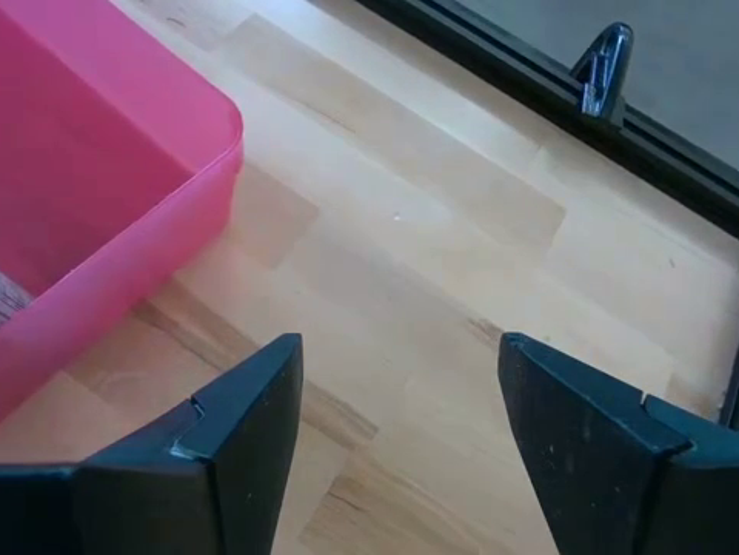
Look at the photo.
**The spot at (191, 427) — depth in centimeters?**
The spot at (191, 427) sits 6.6 cm from the camera.

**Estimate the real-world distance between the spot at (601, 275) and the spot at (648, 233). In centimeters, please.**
The actual distance between the spot at (601, 275) and the spot at (648, 233) is close to 4.7 cm.

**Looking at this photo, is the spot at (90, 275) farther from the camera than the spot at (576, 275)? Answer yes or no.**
no

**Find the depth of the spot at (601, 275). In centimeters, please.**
The distance between the camera and the spot at (601, 275) comes out to 28.0 cm.

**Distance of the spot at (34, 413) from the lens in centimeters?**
Along the camera's viewing axis, the spot at (34, 413) is 20.4 cm out.

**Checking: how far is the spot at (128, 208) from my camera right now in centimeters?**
The photo places the spot at (128, 208) at a depth of 24.3 cm.

